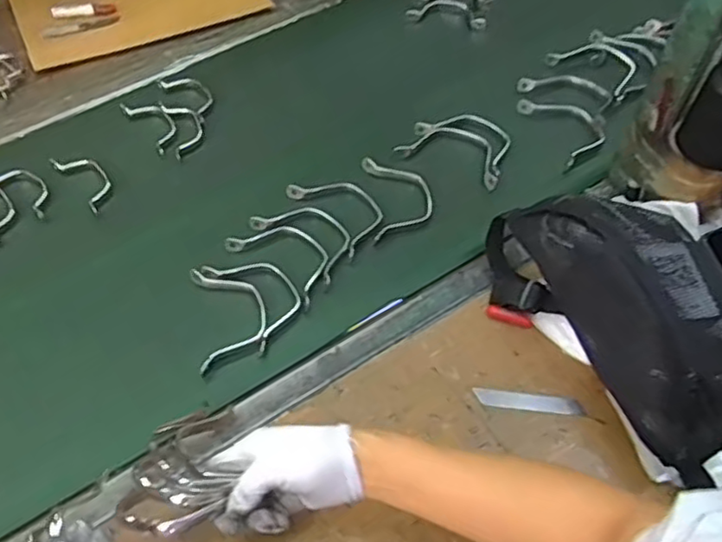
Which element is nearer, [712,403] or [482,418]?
[712,403]

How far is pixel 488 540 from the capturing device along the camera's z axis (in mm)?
476

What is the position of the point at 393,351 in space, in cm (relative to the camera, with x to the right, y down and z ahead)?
(3.3, 8.3, 65.1)

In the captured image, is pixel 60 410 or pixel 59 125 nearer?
pixel 60 410

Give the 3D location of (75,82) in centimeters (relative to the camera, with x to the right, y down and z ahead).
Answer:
(-40.2, -26.2, 91.0)

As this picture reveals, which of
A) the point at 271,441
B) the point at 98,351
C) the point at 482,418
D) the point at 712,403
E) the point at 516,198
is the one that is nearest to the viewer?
the point at 271,441

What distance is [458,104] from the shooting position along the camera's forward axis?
0.876 metres

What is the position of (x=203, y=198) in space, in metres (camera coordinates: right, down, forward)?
(-0.189, -0.085, 0.769)

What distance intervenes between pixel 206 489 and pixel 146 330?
26.4cm

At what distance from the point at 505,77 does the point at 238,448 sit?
649 mm

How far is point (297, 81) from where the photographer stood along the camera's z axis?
0.893 meters

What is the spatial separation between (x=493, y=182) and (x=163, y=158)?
0.405 metres

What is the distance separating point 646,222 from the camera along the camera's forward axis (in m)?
0.657

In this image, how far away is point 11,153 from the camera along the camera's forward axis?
2.639 ft

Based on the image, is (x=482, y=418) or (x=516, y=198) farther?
(x=516, y=198)

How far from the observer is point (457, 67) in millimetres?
925

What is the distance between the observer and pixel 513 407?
0.620m

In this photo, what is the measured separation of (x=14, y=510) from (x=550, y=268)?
606 millimetres

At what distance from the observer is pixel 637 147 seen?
0.728 metres

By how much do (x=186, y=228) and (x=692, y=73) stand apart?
0.541m

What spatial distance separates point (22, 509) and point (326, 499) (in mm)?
367

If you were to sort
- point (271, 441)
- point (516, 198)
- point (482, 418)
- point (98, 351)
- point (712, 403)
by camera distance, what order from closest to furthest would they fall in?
point (271, 441) < point (712, 403) < point (482, 418) < point (98, 351) < point (516, 198)

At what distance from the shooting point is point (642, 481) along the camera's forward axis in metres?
0.588
